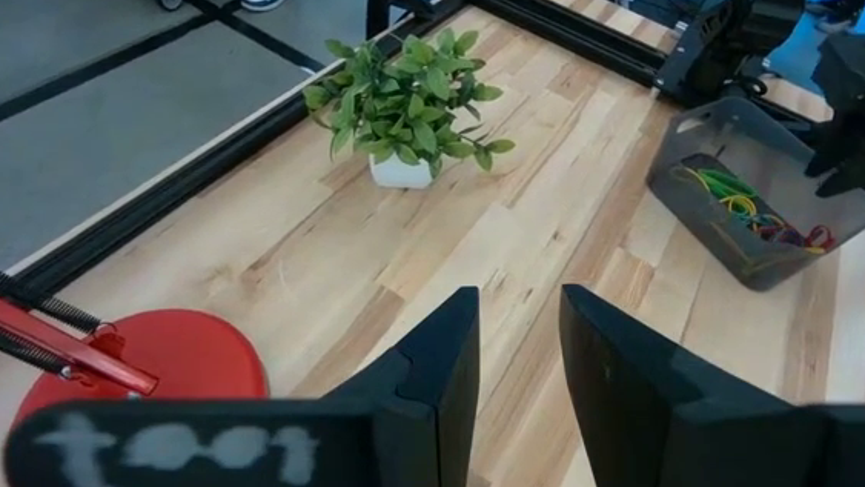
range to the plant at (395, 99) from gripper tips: 12.5 in.
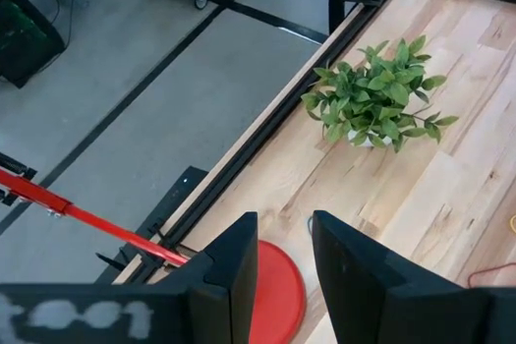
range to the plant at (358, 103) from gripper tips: 12.4 in.
